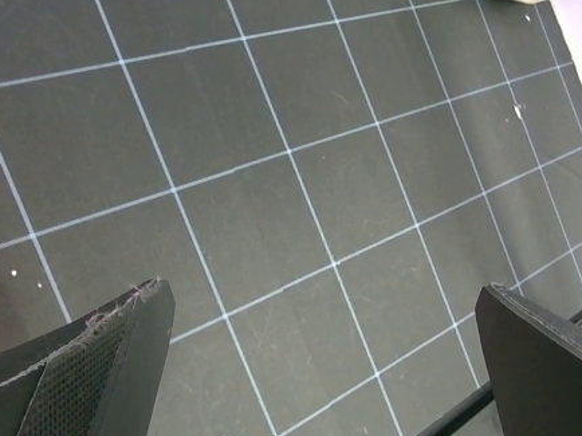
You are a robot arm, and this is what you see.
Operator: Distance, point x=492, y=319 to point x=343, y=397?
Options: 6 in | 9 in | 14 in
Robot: 14 in
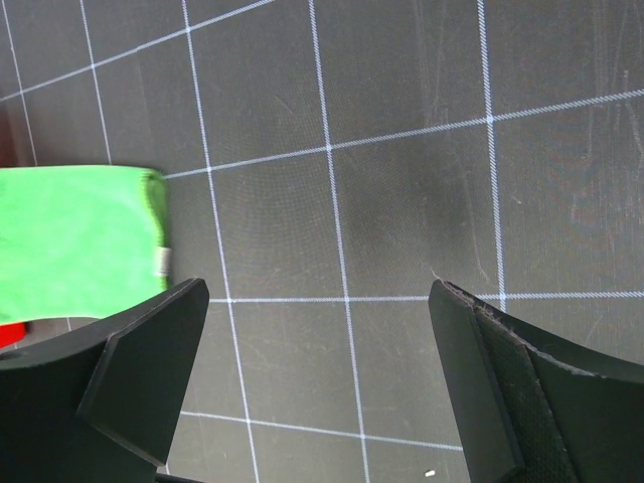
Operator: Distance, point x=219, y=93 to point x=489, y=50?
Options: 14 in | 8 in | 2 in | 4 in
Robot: 8 in
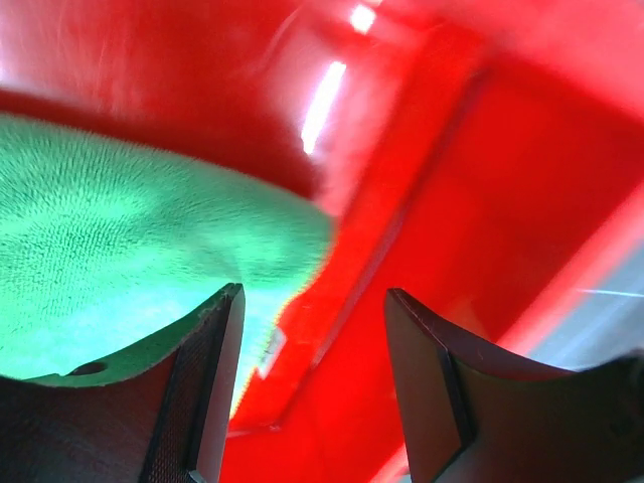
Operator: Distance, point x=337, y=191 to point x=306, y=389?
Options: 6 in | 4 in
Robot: 6 in
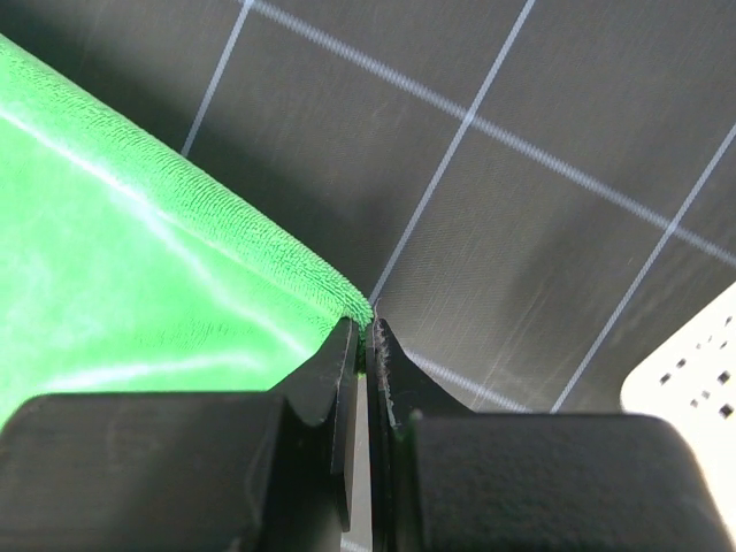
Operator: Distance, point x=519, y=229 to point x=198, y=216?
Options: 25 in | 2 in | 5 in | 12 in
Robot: 5 in
